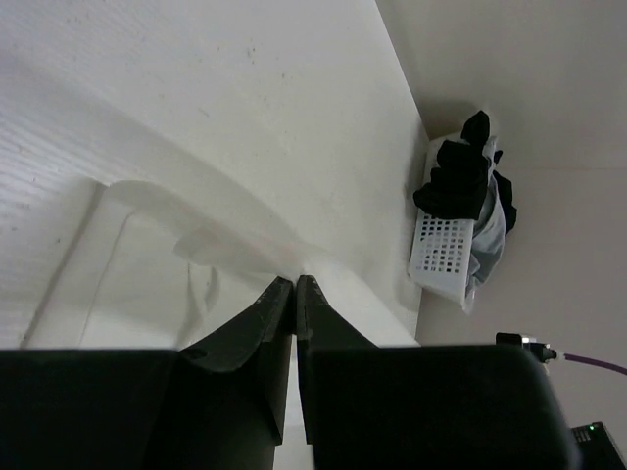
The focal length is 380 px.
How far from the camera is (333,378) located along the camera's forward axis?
0.118 feet

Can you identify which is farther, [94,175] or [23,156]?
[94,175]

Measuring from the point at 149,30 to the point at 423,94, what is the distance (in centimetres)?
57.4

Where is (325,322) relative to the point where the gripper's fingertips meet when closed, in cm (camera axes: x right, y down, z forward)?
(1.0, 0.4, -5.5)

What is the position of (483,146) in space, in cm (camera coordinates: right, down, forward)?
(29.6, -15.8, 63.5)

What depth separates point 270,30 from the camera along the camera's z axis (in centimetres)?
28.7

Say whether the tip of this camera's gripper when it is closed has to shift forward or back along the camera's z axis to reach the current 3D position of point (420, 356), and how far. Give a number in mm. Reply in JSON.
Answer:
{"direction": "back", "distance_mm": 116}

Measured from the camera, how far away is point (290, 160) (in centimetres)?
32.7

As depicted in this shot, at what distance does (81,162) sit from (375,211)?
1.318 ft

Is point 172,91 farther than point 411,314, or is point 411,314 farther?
point 411,314

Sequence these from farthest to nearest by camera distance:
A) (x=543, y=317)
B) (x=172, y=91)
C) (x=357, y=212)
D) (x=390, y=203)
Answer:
1. (x=543, y=317)
2. (x=390, y=203)
3. (x=357, y=212)
4. (x=172, y=91)

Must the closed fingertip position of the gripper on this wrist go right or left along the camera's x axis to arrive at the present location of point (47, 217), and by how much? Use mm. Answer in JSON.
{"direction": "left", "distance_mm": 107}

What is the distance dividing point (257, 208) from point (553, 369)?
0.74 metres

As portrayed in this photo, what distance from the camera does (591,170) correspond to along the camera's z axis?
788mm

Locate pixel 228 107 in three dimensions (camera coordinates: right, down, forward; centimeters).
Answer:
(-5.2, -8.9, 25.5)

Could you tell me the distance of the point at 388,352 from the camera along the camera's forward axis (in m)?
0.03

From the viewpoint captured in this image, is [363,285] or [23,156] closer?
[23,156]

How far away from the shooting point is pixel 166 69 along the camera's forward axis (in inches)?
8.23

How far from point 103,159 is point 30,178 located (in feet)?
0.11

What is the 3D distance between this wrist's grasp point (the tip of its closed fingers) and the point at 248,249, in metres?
0.14

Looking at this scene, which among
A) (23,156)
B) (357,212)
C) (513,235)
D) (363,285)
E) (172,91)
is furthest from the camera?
(513,235)

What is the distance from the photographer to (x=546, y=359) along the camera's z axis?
1.440 ft

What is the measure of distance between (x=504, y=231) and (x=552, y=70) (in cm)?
31.7

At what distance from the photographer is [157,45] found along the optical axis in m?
0.20

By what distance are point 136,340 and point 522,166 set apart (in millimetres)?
881

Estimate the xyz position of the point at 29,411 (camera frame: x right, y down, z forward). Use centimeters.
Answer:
(-2.3, 1.4, 3.1)

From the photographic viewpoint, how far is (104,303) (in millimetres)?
191
